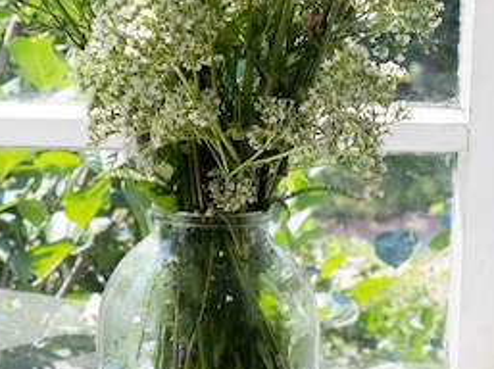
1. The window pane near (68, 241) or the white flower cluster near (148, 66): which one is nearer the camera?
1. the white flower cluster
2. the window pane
1
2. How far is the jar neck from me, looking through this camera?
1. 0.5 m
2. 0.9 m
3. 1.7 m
3
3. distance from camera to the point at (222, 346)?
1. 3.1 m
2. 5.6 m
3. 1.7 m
3
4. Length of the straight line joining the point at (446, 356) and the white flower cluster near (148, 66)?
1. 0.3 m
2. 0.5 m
2
